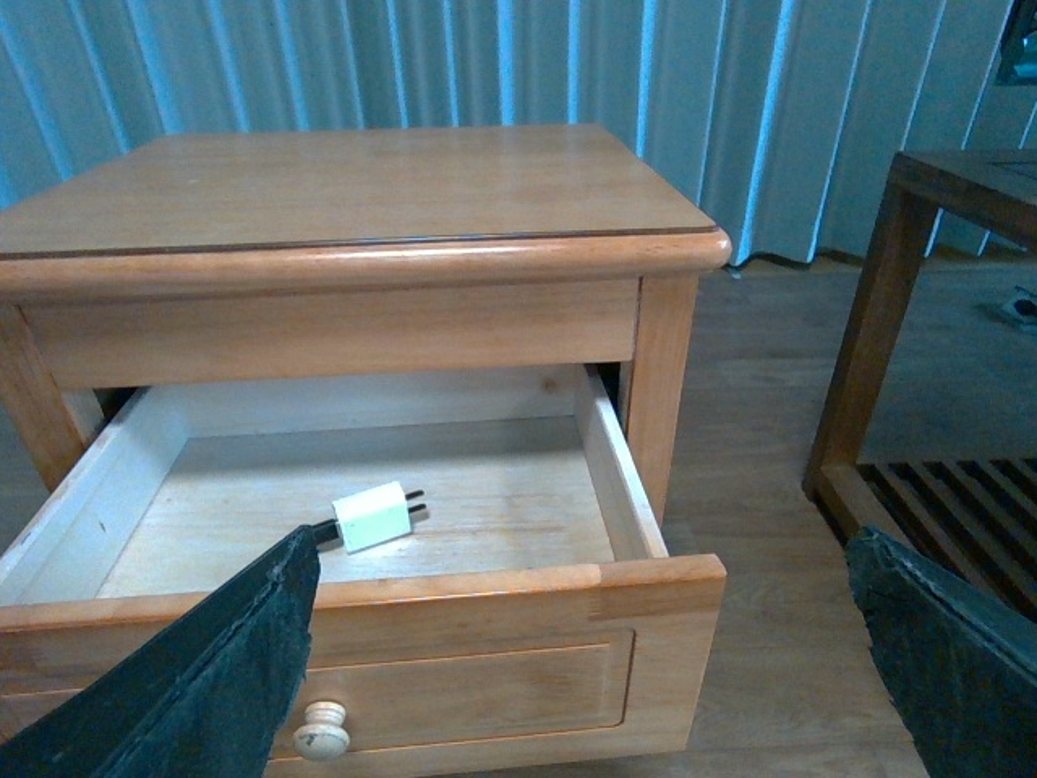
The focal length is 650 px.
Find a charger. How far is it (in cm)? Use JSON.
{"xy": [370, 516], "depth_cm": 43.7}
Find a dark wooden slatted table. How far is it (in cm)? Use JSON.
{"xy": [877, 308], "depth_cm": 79.4}
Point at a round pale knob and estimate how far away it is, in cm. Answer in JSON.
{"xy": [321, 735], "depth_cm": 28.8}
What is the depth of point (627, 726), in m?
0.336
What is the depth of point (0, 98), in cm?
131.6
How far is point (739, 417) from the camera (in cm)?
114.3
